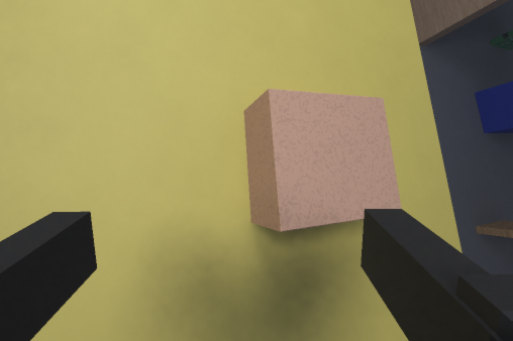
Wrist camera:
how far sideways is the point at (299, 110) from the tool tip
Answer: 4.8 centimetres to the right
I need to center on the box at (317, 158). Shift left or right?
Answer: right
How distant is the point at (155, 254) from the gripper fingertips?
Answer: 15.0 centimetres
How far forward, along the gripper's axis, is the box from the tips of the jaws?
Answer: 11.8 centimetres
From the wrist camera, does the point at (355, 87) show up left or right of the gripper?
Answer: right
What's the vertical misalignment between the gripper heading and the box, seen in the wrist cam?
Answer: 0.3 centimetres up
